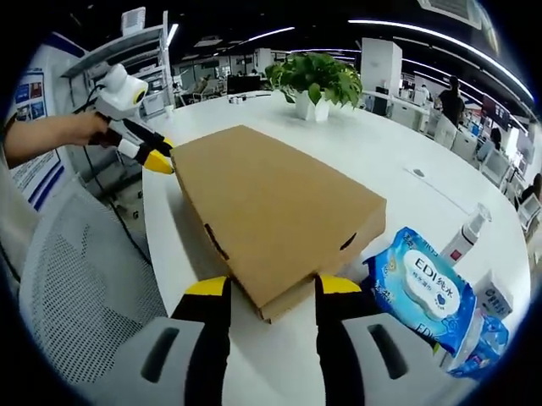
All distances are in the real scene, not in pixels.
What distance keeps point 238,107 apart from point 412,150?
0.88m

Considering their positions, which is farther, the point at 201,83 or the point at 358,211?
the point at 201,83

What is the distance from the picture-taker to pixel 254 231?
0.13m

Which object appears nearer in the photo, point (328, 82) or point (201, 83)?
point (328, 82)

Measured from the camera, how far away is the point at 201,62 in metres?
4.58

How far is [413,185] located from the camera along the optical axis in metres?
0.32

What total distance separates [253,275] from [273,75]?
2.279 feet

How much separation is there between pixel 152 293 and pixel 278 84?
75.3 centimetres

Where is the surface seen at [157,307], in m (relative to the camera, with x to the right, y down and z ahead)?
(-0.150, 0.142, 0.168)

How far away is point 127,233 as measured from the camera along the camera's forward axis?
0.21 metres

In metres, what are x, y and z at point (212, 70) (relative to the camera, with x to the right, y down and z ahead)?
(-2.117, -4.662, 4.925)

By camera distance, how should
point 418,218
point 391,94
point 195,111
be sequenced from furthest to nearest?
point 391,94 > point 195,111 > point 418,218

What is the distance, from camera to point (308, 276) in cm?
10.3

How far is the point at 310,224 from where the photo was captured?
0.428 ft

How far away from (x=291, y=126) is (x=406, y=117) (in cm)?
277.2

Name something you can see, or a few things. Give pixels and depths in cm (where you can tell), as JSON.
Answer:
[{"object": "potted plant", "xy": [318, 81], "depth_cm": 50.6}, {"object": "white spray bottle", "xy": [471, 228]}, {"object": "box", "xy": [271, 203], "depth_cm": 15.0}, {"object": "grey mesh chair", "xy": [85, 279]}]

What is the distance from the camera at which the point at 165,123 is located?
2.846 feet

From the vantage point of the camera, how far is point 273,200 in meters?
0.15
